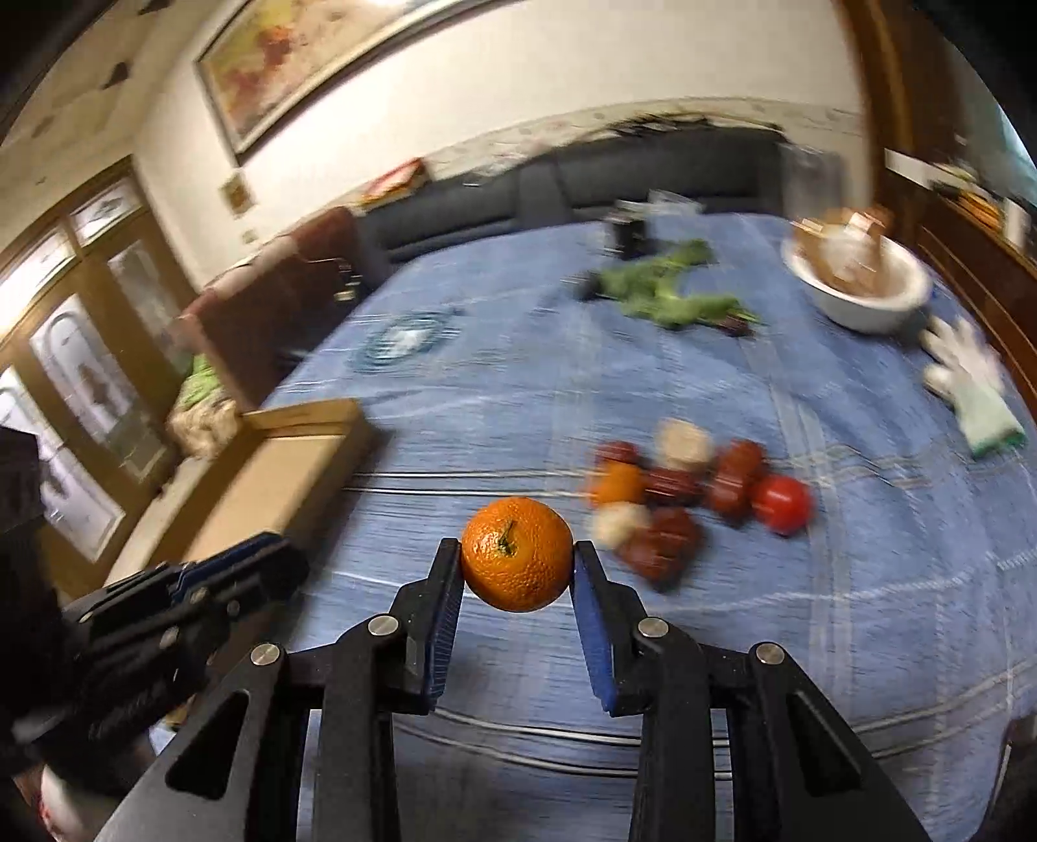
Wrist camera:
Determine whether the tangerine is wider than 0.7in.
A. No B. Yes
=> B.
